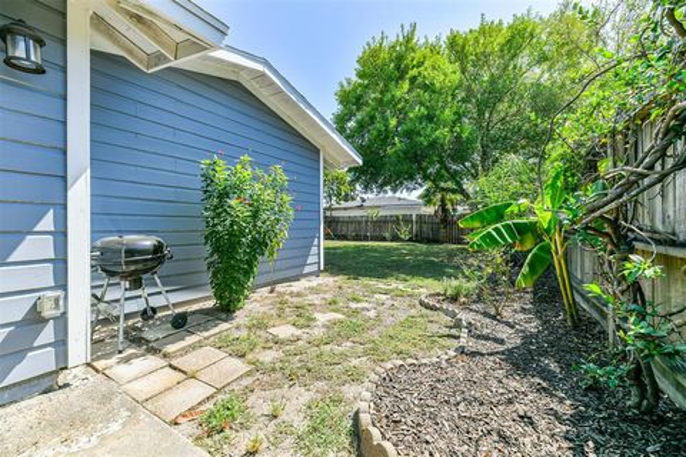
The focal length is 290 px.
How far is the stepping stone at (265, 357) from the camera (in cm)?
300.8
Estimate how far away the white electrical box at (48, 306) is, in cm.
242.6
